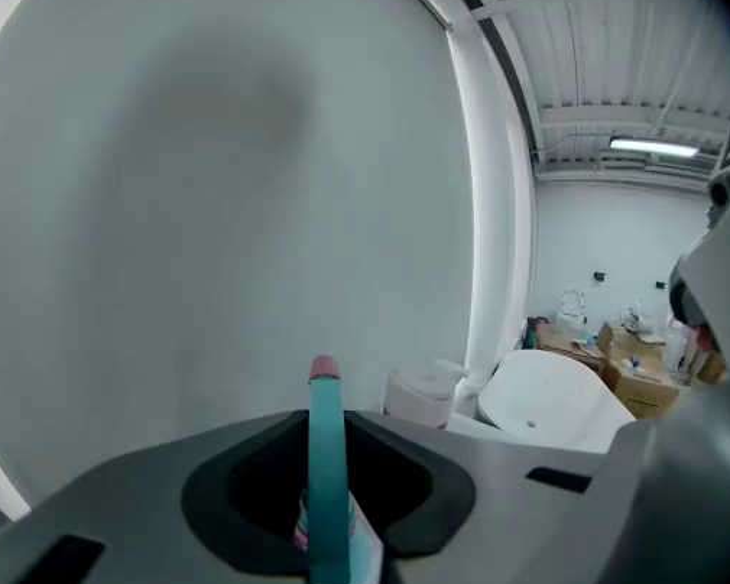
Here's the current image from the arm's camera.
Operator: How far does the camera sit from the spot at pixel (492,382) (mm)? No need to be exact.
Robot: Approximately 911 mm
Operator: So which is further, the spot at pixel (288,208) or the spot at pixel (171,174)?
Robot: The spot at pixel (288,208)
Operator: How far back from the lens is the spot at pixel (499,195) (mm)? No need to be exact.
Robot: Approximately 904 mm
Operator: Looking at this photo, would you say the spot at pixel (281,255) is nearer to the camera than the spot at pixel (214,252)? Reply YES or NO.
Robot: NO
